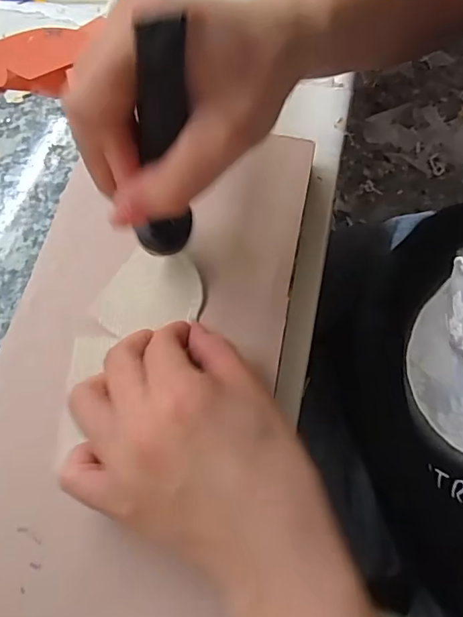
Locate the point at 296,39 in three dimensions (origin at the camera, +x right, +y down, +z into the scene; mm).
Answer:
(25, -112, 190)

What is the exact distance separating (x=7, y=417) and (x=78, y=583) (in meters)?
0.088

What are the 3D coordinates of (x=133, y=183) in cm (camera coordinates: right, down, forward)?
(-4.1, -5.2, 18.5)

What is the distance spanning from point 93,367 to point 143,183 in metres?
0.122

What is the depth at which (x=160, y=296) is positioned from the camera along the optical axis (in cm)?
28.1

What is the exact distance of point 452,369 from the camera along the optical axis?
284 millimetres

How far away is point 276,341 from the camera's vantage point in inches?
10.97

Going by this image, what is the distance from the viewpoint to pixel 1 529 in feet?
0.768

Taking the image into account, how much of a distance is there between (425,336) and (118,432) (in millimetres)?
199

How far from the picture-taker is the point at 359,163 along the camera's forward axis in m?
1.254

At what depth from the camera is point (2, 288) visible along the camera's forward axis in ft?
0.906

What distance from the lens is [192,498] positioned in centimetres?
18.9

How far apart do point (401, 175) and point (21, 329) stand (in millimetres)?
1182

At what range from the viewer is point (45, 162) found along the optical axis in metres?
0.310

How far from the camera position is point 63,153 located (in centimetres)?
31.6

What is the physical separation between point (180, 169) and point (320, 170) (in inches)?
7.84

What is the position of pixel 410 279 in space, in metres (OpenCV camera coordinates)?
(0.133, -0.025, 0.386)

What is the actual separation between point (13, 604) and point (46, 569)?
21 mm
